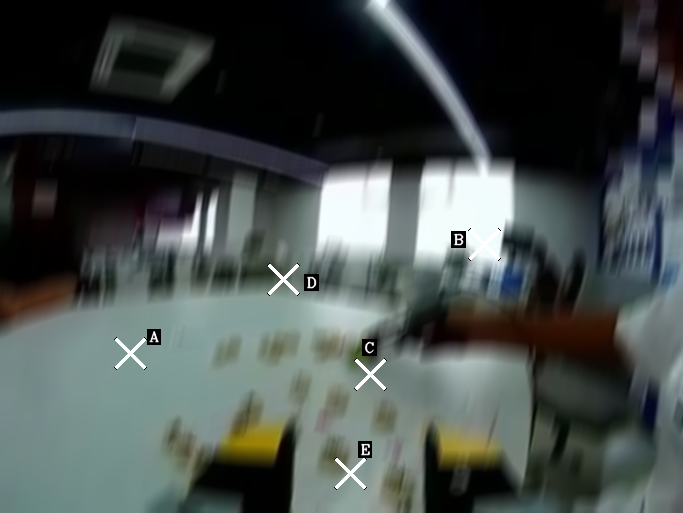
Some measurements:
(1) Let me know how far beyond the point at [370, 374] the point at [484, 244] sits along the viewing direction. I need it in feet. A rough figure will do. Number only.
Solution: 13
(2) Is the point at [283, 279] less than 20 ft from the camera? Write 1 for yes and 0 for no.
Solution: 1
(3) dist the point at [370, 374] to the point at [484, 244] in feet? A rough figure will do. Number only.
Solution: 15
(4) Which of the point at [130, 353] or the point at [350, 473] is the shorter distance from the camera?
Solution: point at [350, 473]
